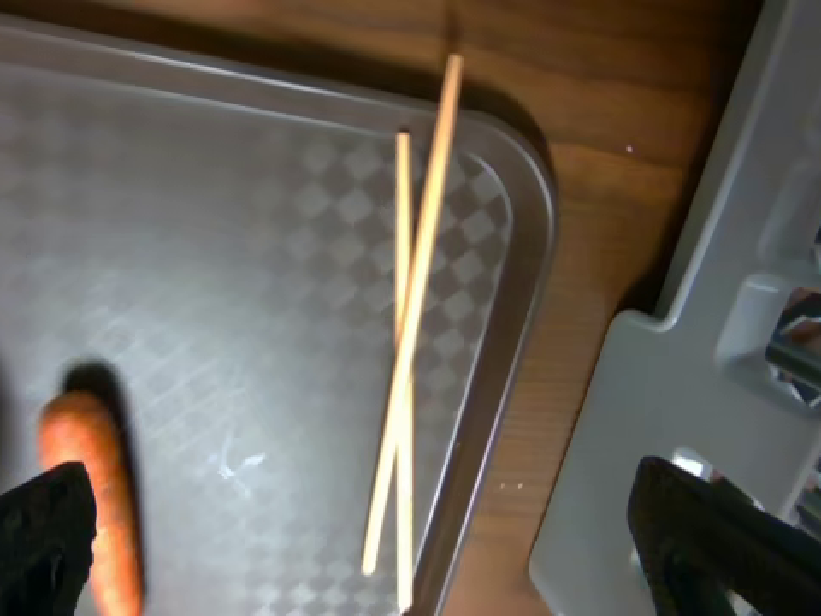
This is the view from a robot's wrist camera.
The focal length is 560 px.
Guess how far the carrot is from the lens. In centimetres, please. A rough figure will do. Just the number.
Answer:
22
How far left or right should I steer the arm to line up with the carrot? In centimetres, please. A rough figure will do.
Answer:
11 left
